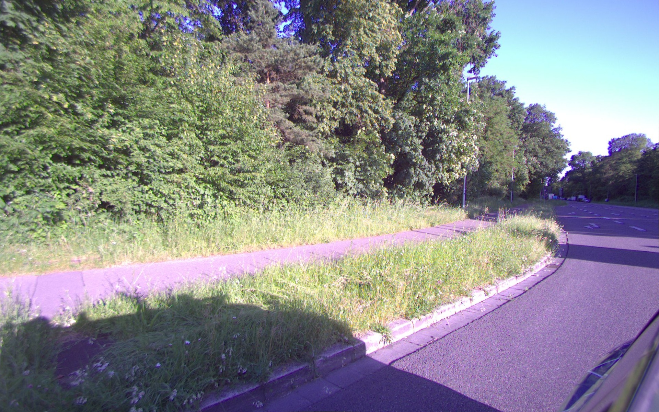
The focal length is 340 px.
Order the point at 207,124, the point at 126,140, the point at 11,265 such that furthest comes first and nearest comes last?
the point at 207,124, the point at 126,140, the point at 11,265

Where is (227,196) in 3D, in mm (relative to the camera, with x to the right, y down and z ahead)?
(-2777, -163, 9635)

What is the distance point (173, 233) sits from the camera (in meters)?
7.82

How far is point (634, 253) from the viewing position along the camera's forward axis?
943 cm

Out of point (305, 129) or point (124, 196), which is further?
point (305, 129)

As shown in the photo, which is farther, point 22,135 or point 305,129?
point 305,129

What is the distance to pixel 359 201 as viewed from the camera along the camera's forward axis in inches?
526

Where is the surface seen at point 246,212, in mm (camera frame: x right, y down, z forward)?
(-2197, 278, 9595)

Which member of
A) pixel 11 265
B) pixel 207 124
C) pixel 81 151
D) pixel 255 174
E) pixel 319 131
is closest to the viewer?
pixel 11 265

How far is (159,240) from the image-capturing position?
700cm

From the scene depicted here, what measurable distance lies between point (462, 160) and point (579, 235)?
698 centimetres

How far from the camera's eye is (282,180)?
35.5 feet

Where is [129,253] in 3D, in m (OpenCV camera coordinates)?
(-3.67, 0.92, 6.39)

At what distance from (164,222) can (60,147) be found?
2.42m

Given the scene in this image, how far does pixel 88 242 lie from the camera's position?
6.75m

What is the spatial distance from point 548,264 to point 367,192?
8.05 metres

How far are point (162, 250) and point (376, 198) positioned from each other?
9.32m

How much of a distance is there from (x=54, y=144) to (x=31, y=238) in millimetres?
1753

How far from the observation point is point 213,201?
888 centimetres

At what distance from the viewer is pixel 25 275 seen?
5.16 meters

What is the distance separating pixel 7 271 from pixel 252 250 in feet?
13.3

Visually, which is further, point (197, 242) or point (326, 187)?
point (326, 187)

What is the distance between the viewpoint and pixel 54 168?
6.96m
